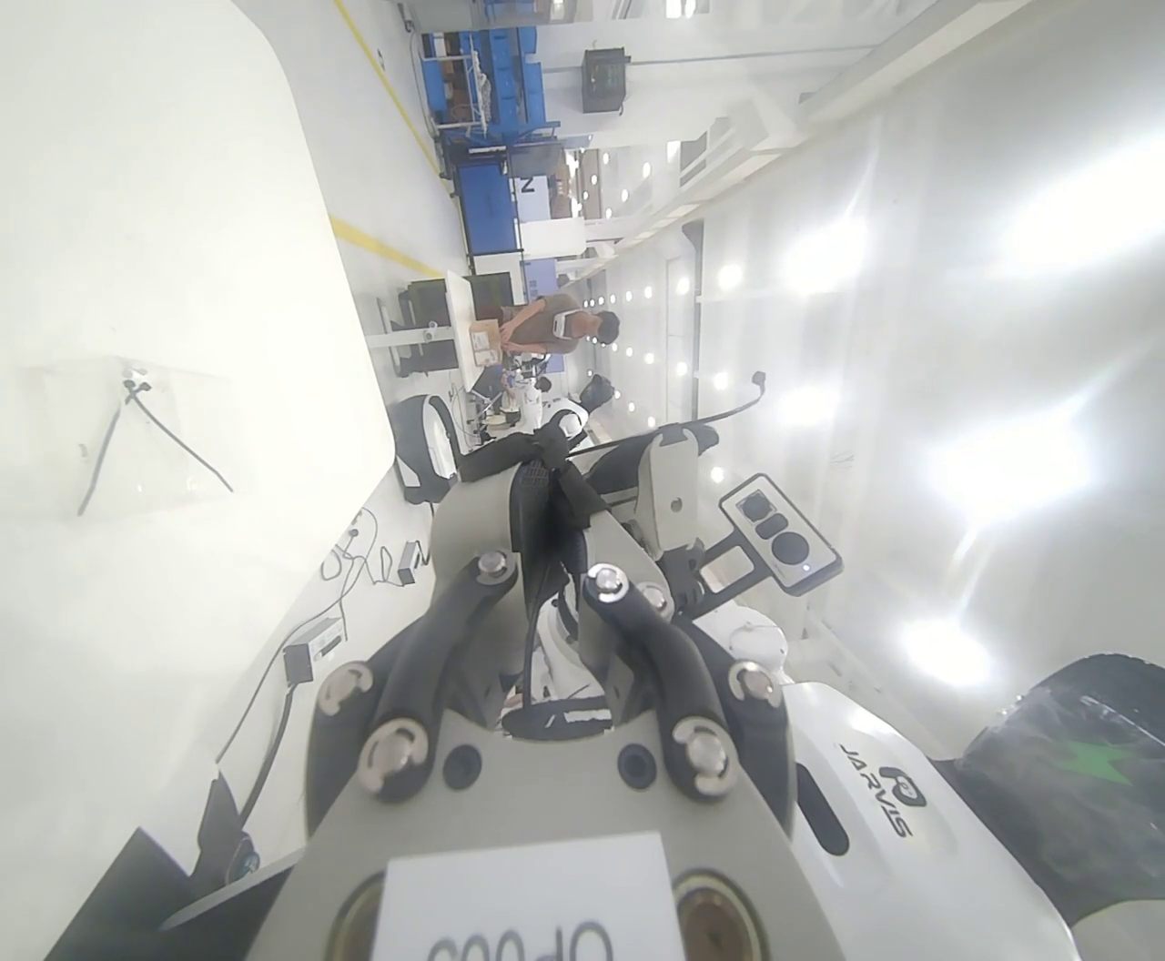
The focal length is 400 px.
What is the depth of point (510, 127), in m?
5.092
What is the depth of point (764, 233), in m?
4.966
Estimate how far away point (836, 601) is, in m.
4.343
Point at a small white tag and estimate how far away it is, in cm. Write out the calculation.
Position in the image: (596, 899)
Edges: (383, 896), (672, 896)
Size in the image = 672 - 383 = 289 px
Real size: about 3.5 cm
Distance from the camera = focal length * real size / size in the image = 400 * 3.5 / 289 = 4.8 cm
